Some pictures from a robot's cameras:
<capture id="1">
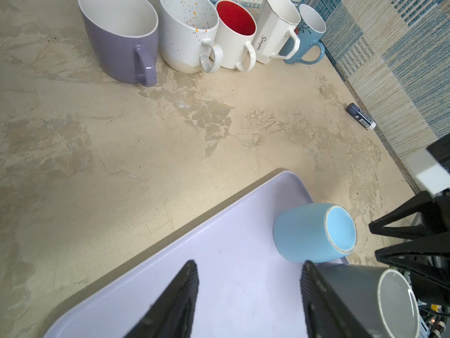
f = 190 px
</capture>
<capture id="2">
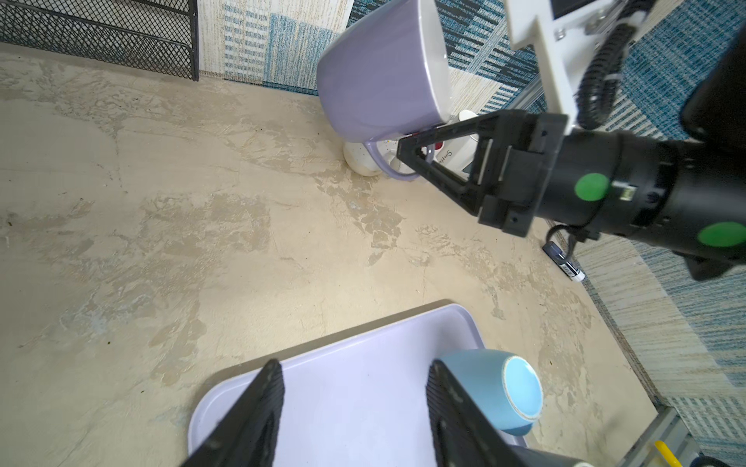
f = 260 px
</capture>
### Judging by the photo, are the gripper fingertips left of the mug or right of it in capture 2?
left

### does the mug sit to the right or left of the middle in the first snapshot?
left

